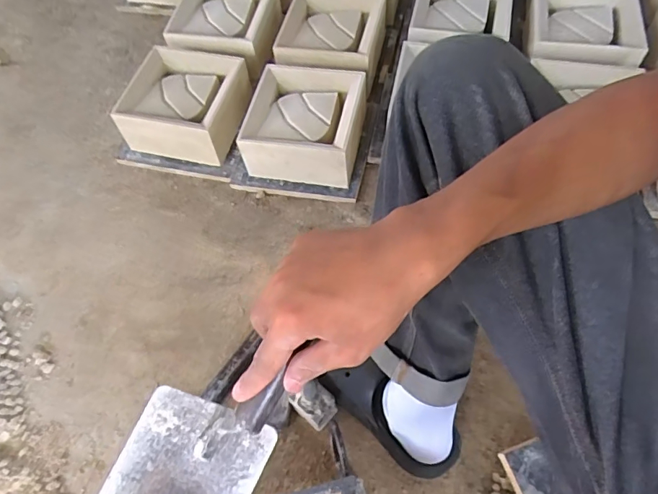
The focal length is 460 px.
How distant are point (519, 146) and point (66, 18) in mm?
1277

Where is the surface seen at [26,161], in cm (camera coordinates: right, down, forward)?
(-61.1, -17.3, 93.6)

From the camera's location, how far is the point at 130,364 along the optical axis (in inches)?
29.15

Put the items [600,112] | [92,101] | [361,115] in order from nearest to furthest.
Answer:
[600,112] < [361,115] < [92,101]

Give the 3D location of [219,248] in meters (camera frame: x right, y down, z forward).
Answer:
(-0.199, 0.003, 0.844)

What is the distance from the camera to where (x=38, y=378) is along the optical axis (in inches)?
29.49

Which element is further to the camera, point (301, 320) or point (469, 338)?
point (469, 338)

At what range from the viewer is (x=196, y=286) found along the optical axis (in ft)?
2.67

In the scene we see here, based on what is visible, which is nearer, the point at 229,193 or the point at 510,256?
the point at 510,256

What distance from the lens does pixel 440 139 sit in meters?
0.37

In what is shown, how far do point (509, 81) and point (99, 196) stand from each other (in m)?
0.80

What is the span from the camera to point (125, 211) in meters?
0.89

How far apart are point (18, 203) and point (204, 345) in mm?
507

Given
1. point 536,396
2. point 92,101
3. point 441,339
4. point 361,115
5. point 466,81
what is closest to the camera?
point 466,81

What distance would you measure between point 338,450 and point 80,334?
0.49 meters

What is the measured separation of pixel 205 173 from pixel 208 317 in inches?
12.07

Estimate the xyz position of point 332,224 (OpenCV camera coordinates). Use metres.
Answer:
(0.007, -0.041, 0.871)

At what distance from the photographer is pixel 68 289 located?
32.33 inches

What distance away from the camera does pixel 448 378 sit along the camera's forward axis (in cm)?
51.5

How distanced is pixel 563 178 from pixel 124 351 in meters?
0.70

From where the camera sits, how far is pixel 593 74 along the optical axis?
88.5 centimetres

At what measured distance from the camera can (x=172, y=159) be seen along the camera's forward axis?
0.93 m

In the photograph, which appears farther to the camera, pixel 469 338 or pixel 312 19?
pixel 312 19
